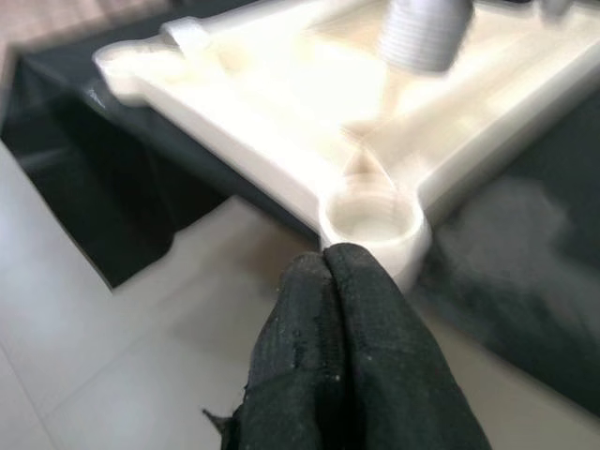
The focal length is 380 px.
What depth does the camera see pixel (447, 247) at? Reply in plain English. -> In camera coordinates, pixel (447, 247) has a depth of 24.3 cm.
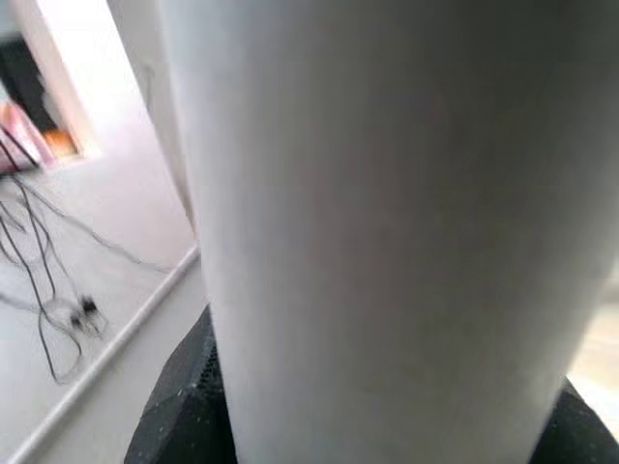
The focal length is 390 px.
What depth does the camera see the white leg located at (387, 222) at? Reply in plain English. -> In camera coordinates, the white leg located at (387, 222) has a depth of 4.8 cm.
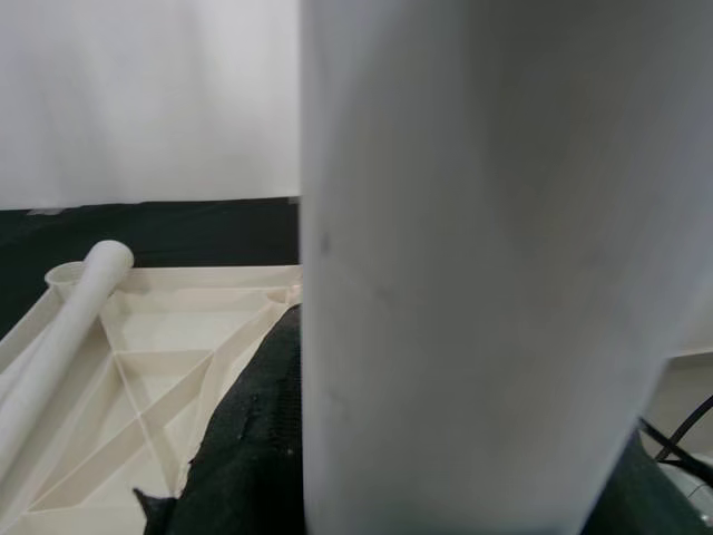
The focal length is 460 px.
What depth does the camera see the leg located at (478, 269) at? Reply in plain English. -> In camera coordinates, the leg located at (478, 269) has a depth of 5.2 cm.
